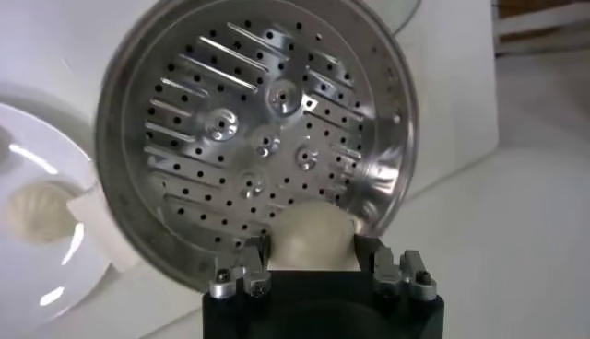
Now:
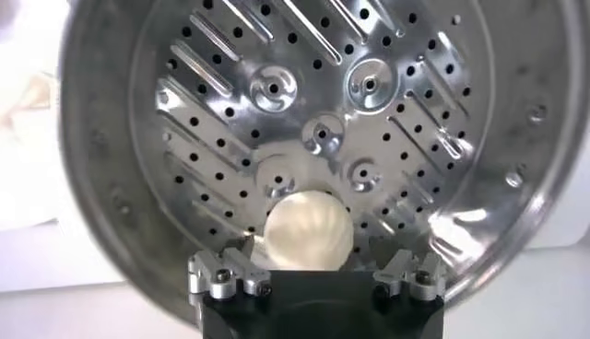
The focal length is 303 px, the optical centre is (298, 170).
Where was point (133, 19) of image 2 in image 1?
[116, 117]
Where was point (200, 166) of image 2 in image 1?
[192, 195]
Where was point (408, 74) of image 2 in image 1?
[304, 80]
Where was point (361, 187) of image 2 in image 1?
[307, 166]
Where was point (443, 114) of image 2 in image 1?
[339, 96]
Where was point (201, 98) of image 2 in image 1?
[176, 149]
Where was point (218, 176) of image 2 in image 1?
[207, 198]
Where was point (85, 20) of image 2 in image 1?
[100, 129]
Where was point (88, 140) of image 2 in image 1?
[120, 200]
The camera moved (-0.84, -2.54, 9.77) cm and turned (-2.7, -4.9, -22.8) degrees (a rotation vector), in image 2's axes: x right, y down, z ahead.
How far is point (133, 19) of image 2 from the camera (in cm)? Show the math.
Match in image 1: (116, 117)
Lens distortion: small
With the camera's turn undone = (116, 117) rotated by (2.7, 4.9, 22.8) degrees = (183, 45)
Shift in x = 183 − 133 = 50 px
Pixels from centre = 183 − 298 = -115 px
Depth = (focal length × move right − pixels from centre × move ahead) ÷ shift = (303 × (-0.84) − (-115) × 9.77) ÷ 50 = (-254.52 − (-1123.55)) ÷ 50 = 869.03 ÷ 50 = 17.4 cm
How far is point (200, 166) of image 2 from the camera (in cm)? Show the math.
Match in image 1: (192, 195)
Lens distortion: small
With the camera's turn undone = (192, 195) rotated by (2.7, 4.9, 22.8) degrees = (221, 144)
Shift in y = 144 − 166 = -22 px
Pixels from centre = 144 − 170 = -26 px
Depth = (focal length × move down − pixels from centre × move ahead) ÷ shift = (303 × (-2.54) − (-26) × 9.77) ÷ (-22) = (-769.62 − (-254.02)) ÷ (-22) = -515.6 ÷ (-22) = 23.4 cm
